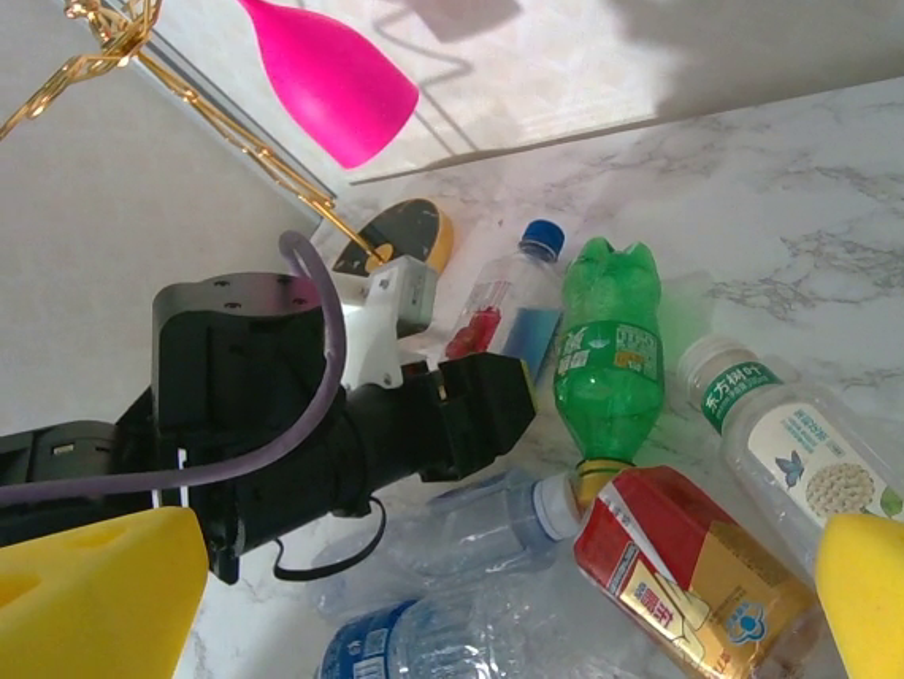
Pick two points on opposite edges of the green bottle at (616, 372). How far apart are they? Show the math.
Physical span ≈ 5.8 cm
Edge pixels: (555, 372), (662, 372)
Apparent span = 662 - 555 = 107 px
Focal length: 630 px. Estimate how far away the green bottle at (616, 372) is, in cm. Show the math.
Depth = focal length × physical span / apparent span = 630 × 5.8 / 107 = 34.1 cm
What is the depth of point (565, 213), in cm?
52.0
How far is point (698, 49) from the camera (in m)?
0.45
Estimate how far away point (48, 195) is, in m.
0.64
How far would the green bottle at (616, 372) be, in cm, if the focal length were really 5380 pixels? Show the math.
Depth = focal length × physical span / apparent span = 5380 × 5.8 / 107 = 291.6 cm
